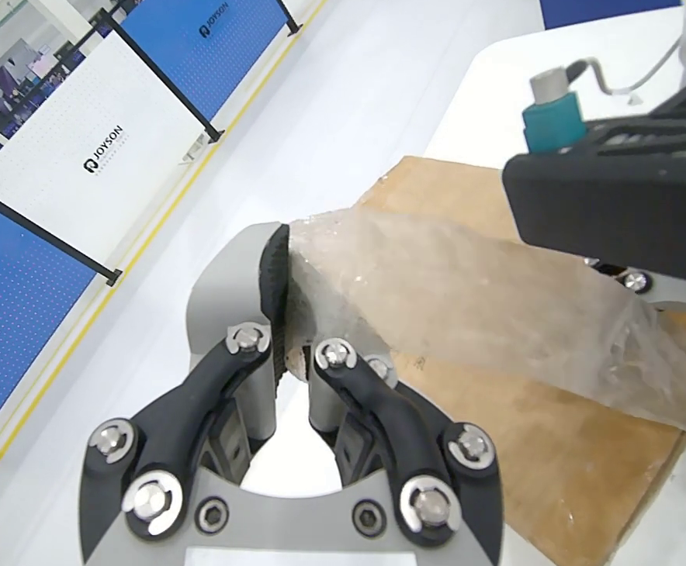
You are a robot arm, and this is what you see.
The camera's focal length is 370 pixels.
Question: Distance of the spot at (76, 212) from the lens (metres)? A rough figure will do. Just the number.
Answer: 2.2

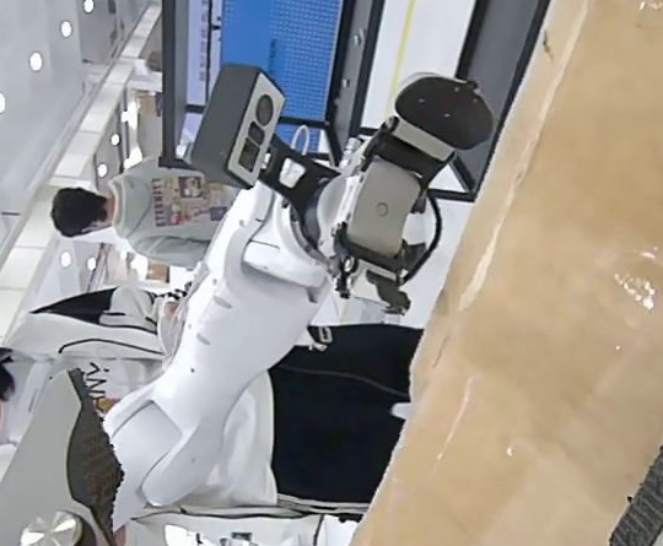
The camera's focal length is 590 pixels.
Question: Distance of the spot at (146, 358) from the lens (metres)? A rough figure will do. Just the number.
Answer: 1.1

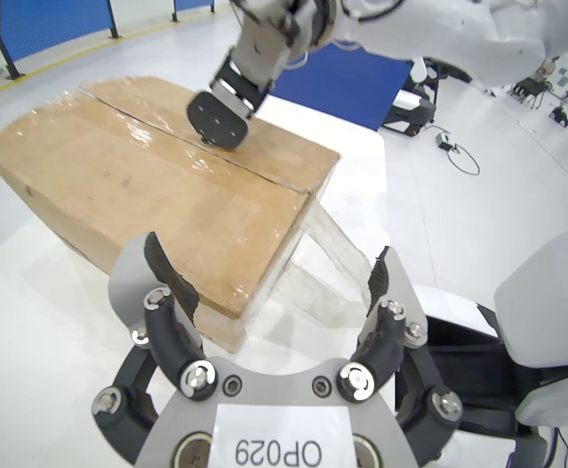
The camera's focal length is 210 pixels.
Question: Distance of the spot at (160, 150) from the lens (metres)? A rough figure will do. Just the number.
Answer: 0.2

